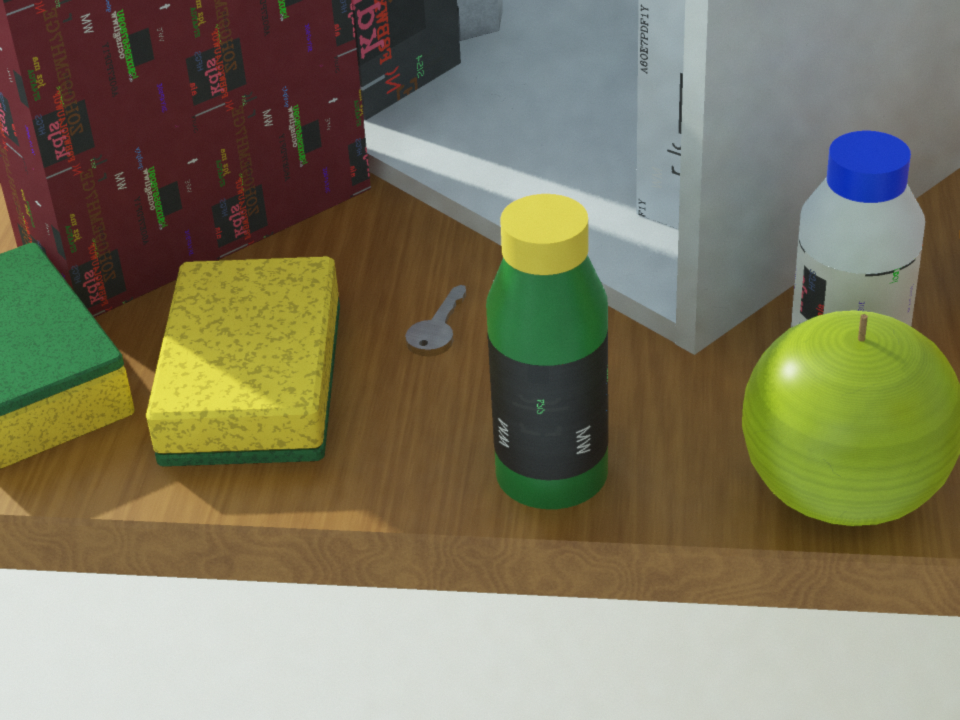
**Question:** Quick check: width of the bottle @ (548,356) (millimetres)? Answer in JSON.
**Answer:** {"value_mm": 42}

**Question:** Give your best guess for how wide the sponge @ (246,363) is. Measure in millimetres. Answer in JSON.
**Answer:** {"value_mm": 69}

